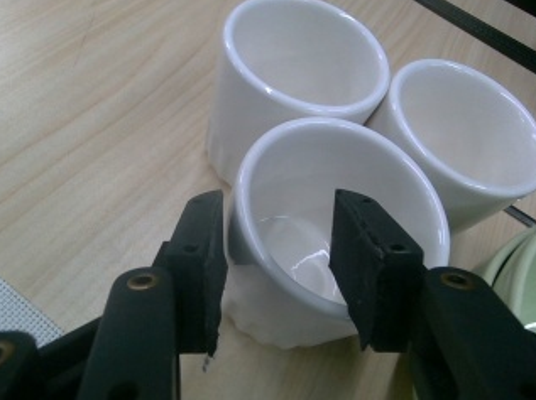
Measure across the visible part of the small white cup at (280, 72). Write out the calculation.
Real span ≈ 6.8 cm
Edge pixels: (213, 104), (369, 31)
Apparent span = √((369 − 213)² + (104 − 31)²) = 172 px
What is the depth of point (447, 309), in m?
0.06
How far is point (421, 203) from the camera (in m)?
0.11
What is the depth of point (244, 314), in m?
0.13
